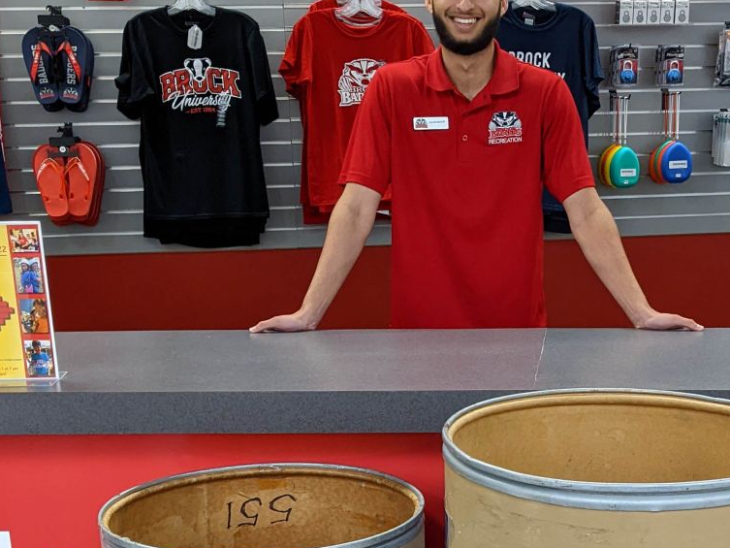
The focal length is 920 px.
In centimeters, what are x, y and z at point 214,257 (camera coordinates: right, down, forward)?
(-66, -7, 414)

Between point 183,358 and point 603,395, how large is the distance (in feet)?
2.62

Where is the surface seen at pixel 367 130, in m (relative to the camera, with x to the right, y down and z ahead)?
(0.01, -0.37, 2.37)

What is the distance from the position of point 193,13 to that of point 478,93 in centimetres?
192

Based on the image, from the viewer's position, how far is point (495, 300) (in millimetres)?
2427

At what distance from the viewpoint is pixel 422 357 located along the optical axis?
158 cm

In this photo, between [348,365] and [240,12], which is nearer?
[348,365]

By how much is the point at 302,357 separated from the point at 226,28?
2.55 m

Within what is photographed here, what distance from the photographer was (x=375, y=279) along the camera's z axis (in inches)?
163

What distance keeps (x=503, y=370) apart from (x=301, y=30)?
2.66 m

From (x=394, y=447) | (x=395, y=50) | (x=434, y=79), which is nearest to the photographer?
(x=394, y=447)

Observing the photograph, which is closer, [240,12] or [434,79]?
[434,79]

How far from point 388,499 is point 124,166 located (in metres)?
3.14

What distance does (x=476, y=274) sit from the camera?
2.41m

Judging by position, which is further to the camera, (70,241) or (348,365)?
(70,241)

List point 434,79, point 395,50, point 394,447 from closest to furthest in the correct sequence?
point 394,447 < point 434,79 < point 395,50

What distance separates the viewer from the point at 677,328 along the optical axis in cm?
184

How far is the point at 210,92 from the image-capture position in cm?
387

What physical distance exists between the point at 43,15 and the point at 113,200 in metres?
0.80

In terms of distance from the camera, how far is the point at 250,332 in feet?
6.28

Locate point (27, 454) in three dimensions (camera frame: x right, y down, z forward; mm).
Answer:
(-522, 282, 1491)

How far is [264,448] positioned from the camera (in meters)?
1.45

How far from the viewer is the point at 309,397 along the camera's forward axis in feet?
4.53
